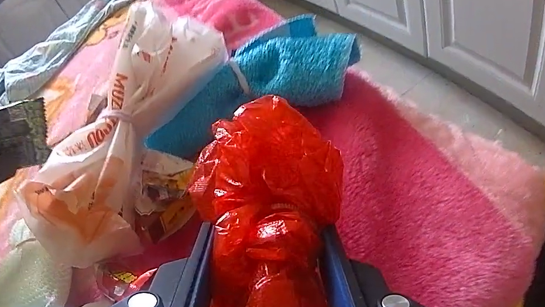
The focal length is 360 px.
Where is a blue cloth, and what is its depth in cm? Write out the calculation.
Position in the image: (292, 63)
Edge pixels: (173, 117), (356, 42)
Size in the image = sqrt((356 - 173)**2 + (117 - 42)**2) = 198 px
Real size ~ 13.2 cm
Depth = focal length * real size / size in the image = 360 * 13.2 / 198 = 24.0 cm
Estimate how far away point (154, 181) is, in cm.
19.8
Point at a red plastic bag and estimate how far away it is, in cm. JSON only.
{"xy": [270, 182], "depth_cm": 11.3}
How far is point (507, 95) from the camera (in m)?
0.703
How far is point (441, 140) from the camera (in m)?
0.201
